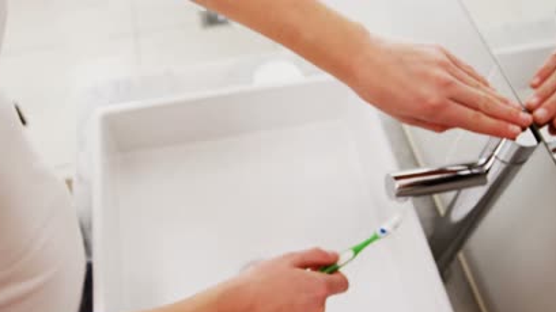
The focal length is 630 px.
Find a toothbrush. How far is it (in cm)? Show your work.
Location: (362, 246)
Endpoints: (324, 273), (401, 217)
Span in pixels = √((401 - 324)² + (273 - 217)²) = 95 px
Real span ≈ 9.0 cm
Depth = focal length · real span / span in pixels = 630 · 9.0 / 95 = 59.7 cm
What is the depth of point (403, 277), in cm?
62.7
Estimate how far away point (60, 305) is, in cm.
59.7
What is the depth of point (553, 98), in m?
0.492
